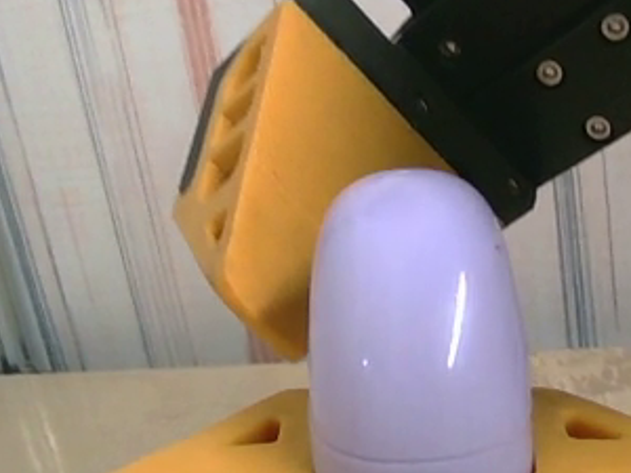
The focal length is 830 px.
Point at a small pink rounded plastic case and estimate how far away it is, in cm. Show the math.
Position in the image: (417, 347)
Endpoints: (310, 407), (528, 402)
Apparent span = sqrt((528 - 310)^2 + (407 - 402)^2) = 218 px
True span: about 1.9 cm
Distance from the camera = focal length * true span / apparent span = 830 * 1.9 / 218 = 7.2 cm
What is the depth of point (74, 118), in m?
0.75
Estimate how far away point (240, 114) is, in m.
0.14
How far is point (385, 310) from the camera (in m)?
0.07
